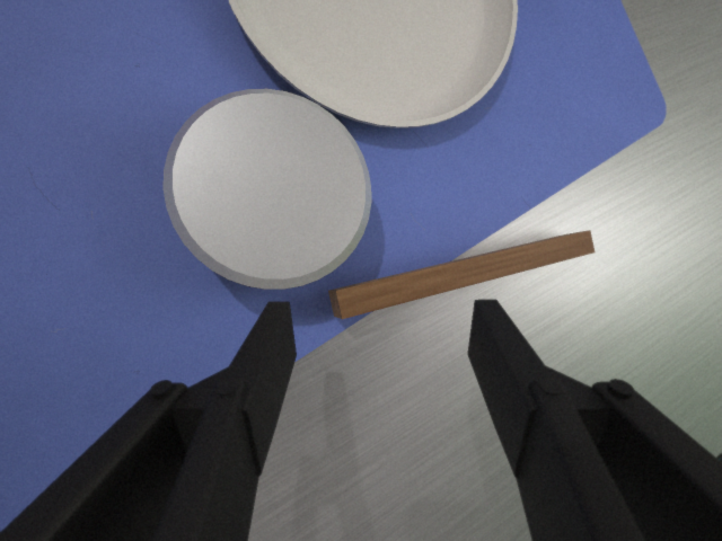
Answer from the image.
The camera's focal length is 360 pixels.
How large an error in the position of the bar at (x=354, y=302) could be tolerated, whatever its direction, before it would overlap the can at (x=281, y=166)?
~0.9 cm.
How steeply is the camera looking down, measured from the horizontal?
~73°.
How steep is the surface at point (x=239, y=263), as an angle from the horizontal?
~0°.
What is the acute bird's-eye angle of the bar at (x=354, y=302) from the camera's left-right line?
~13°.
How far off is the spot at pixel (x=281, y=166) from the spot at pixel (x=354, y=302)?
~6.9 cm.
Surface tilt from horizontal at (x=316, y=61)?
~0°.
